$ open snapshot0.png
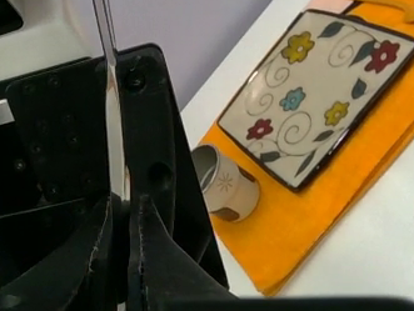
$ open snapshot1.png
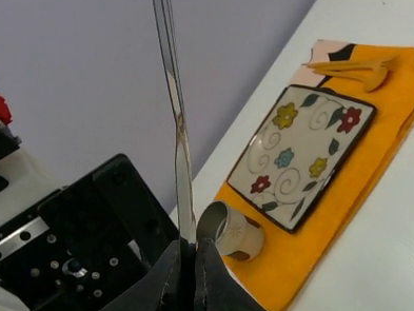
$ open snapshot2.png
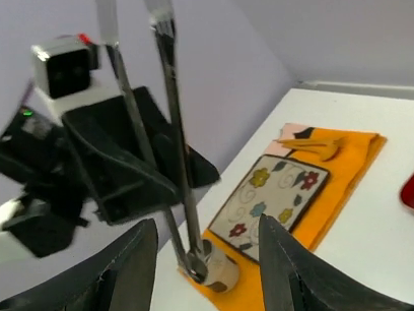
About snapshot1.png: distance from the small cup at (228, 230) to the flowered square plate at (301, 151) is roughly 17 centimeters
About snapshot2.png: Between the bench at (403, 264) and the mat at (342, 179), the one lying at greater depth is the mat.
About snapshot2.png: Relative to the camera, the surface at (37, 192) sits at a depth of 41 centimeters.
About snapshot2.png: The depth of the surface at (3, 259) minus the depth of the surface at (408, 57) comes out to -23 centimeters.
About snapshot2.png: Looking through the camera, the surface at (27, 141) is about 38 centimeters away.
